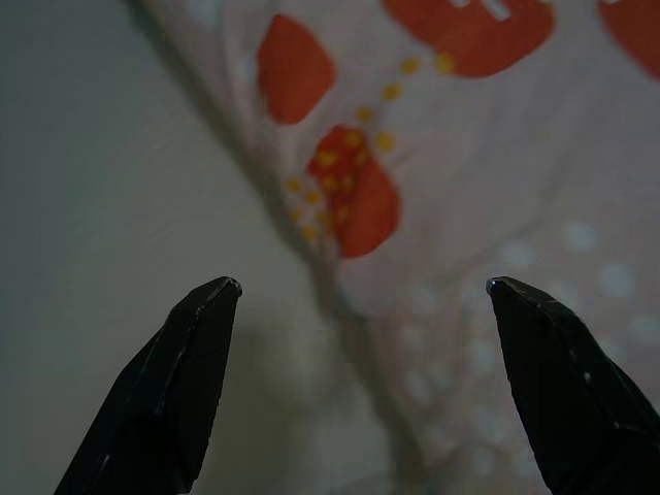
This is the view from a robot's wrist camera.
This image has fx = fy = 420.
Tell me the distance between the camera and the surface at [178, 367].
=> 0.073 metres.
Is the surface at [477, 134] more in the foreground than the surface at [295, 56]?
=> Yes.
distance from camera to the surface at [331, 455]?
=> 0.288 metres.
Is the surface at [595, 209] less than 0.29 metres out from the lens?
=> Yes.
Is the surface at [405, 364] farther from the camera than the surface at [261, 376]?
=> No.
